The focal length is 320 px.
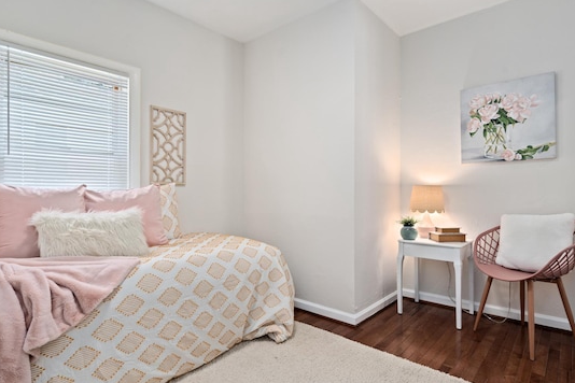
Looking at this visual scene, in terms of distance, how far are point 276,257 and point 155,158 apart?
4.33 feet

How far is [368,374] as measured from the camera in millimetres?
1745

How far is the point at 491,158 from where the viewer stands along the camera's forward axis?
264 cm

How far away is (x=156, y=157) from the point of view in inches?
106

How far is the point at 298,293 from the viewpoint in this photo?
2842mm

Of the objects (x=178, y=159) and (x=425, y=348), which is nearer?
(x=425, y=348)

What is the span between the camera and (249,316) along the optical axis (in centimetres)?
211

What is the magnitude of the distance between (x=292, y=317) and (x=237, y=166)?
5.48 feet

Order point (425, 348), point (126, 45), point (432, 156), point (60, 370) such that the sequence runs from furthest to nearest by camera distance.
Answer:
point (432, 156) > point (126, 45) > point (425, 348) > point (60, 370)

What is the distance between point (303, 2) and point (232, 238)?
199 centimetres

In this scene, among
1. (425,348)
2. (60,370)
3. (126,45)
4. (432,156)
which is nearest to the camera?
(60,370)

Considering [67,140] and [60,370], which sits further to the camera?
[67,140]

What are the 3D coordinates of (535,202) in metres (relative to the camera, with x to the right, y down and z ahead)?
(1.91, 0.09, 2.44)

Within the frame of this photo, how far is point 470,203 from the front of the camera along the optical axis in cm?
276

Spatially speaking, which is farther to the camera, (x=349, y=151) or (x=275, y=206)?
(x=275, y=206)

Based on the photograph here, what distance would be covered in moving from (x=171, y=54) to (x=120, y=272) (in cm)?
201

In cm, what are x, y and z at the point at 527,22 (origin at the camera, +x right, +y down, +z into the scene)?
(187, -132, 252)

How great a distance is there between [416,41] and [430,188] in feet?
4.75

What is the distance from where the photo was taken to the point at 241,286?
6.63ft

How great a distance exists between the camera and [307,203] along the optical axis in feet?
9.15

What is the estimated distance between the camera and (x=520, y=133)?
2.52 metres

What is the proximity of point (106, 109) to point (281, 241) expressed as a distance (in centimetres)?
179

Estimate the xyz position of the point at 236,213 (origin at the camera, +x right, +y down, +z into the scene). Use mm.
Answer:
(-527, 231, 3287)
